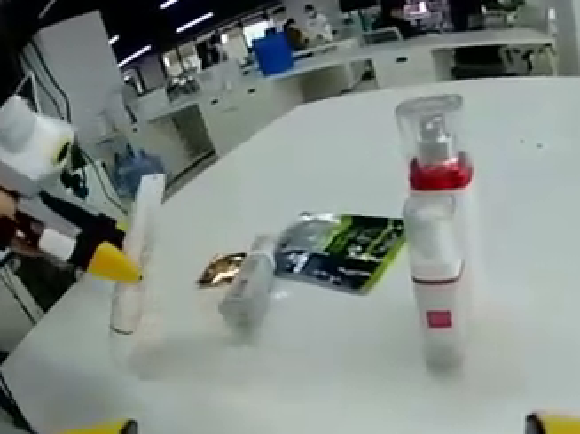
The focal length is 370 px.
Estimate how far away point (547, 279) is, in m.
0.28
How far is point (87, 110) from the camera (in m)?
3.46
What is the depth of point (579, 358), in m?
0.21
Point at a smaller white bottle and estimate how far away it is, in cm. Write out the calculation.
Location: (433, 236)
Opposite edges: (414, 283), (462, 278)
Span in pixels = √((462 − 414)² + (283 − 278)²) = 48 px
Physical span ≈ 2.7 cm
Distance from the camera = focal length × physical span ÷ span in pixels = 370 × 2.7 ÷ 48 = 20.8 cm
